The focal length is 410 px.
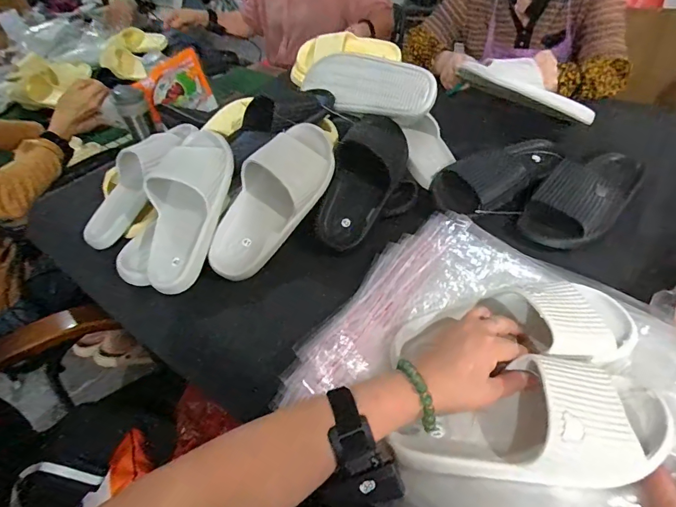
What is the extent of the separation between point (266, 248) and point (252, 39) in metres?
1.45

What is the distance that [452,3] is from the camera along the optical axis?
111.7 cm

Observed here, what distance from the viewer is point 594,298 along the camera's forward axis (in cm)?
46.4

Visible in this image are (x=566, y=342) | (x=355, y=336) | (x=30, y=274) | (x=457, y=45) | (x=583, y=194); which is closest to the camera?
(x=566, y=342)

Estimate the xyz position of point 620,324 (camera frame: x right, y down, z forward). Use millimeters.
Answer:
(314, 78, 447)

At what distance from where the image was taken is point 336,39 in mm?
1047

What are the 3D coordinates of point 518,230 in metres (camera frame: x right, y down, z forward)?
(0.274, -0.034, 0.613)

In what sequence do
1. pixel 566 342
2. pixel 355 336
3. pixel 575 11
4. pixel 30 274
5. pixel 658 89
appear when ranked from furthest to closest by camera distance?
pixel 658 89
pixel 30 274
pixel 575 11
pixel 355 336
pixel 566 342

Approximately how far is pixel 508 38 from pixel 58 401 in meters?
1.84

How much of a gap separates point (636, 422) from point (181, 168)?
666mm

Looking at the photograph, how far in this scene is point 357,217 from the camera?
637mm

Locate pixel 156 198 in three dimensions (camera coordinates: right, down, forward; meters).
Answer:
(-0.275, -0.084, 0.634)

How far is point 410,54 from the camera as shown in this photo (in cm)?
109.6

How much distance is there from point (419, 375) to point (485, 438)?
0.09 meters

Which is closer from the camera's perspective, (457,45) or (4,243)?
(4,243)

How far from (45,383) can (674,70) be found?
284.6 cm

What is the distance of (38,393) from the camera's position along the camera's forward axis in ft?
4.73

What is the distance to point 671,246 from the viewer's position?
1.884 feet

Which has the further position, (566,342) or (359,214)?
(359,214)

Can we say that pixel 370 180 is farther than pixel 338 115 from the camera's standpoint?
No

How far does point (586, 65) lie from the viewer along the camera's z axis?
892 millimetres

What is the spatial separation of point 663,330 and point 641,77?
6.650ft

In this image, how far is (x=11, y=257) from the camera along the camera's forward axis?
1.01 meters
